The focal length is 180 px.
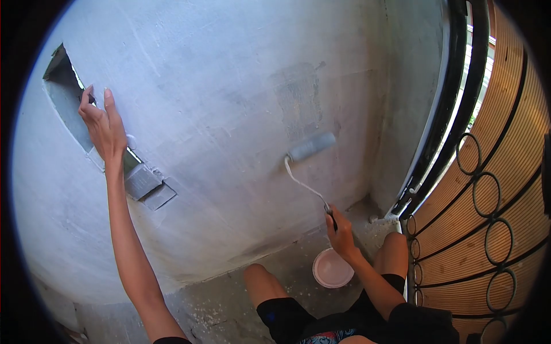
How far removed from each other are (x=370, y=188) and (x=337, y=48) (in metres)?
0.66

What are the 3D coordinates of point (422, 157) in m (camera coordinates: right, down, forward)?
(0.452, -0.056, 0.452)

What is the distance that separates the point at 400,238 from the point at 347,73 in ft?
1.86

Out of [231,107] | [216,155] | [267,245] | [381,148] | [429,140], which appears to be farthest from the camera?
[267,245]

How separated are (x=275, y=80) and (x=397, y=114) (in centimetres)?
35.8

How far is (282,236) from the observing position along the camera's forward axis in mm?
753

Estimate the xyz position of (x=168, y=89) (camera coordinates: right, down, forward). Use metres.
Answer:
(-0.181, -0.133, 0.210)

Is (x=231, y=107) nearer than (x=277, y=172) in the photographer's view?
Yes

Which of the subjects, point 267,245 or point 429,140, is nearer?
point 429,140

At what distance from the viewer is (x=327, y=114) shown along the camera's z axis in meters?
0.38

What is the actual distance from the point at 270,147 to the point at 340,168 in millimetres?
274

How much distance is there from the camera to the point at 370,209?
2.673 ft

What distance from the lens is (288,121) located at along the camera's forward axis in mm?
356

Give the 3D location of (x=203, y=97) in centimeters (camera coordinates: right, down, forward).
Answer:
(-13.2, -12.6, 25.0)

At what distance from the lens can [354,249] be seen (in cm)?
42.0

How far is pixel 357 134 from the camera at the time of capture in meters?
0.47

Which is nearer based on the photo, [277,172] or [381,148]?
[277,172]

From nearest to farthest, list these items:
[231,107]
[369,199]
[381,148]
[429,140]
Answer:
[231,107] → [429,140] → [381,148] → [369,199]

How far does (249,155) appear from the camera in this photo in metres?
0.38

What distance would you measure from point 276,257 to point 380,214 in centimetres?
56.1

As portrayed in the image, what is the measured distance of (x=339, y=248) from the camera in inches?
16.85

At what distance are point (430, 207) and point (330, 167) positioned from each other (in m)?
0.41

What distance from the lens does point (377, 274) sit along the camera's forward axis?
0.38 metres
